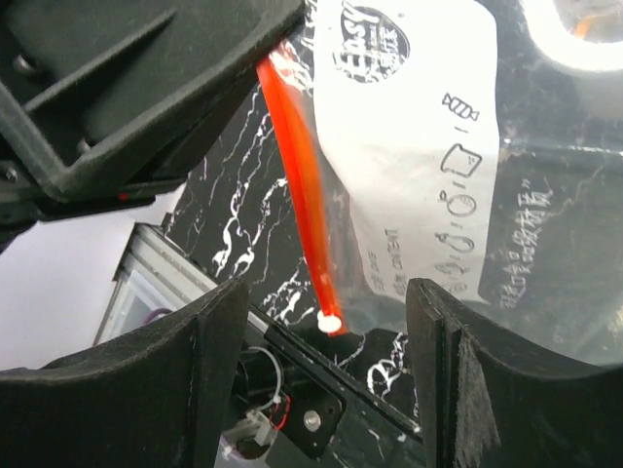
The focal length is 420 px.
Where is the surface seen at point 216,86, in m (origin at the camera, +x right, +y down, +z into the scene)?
(-0.026, -0.042, 0.122)

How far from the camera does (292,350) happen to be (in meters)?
0.461

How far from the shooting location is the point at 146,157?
0.434 feet

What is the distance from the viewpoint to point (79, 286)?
62.7 cm

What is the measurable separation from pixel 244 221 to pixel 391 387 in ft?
0.869

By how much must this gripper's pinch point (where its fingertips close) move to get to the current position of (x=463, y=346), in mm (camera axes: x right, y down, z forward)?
(25, 4, -68)

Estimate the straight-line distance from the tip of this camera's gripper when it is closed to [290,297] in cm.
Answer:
32.9

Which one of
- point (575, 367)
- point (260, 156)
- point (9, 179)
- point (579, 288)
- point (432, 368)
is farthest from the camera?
point (260, 156)

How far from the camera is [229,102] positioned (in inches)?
5.34

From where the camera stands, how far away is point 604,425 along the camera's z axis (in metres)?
0.040

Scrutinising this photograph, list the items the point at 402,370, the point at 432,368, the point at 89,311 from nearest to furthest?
the point at 432,368 < the point at 402,370 < the point at 89,311

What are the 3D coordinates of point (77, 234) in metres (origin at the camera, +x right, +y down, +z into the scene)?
(-0.312, 0.001, 0.593)

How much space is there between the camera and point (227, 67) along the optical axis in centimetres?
11.9

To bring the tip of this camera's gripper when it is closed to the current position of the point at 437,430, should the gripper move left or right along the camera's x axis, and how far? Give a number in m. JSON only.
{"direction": "right", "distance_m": 0.024}

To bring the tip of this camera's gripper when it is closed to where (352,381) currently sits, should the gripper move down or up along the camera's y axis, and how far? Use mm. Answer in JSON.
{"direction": "down", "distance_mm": 128}

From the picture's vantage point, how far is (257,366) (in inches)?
16.81

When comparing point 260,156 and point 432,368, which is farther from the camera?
point 260,156

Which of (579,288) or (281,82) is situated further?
(579,288)

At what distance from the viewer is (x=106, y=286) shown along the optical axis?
66.0 cm

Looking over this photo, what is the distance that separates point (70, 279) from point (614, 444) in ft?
2.230

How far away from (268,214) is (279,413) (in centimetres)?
22.5

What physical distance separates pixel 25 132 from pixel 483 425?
133 mm

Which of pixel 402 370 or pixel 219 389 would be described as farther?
pixel 402 370

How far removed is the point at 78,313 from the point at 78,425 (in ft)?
2.207

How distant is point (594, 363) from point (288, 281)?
302mm

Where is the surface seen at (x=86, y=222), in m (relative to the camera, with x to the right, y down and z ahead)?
(-0.302, -0.015, 0.595)

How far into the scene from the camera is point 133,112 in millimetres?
128
